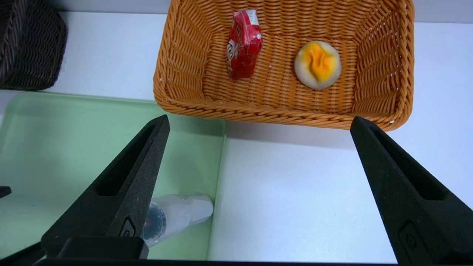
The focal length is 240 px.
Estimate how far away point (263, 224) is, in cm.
32.6
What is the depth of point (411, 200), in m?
0.073
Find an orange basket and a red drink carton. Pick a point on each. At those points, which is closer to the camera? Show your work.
Orange basket: at (185, 74), depth ≈ 33.6 cm
Red drink carton: at (243, 44), depth ≈ 27.3 cm
Comparison: 27.3 < 33.6
Closer to the camera: red drink carton
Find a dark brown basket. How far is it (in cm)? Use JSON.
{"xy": [29, 44], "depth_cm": 35.7}
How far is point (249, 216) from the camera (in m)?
0.331
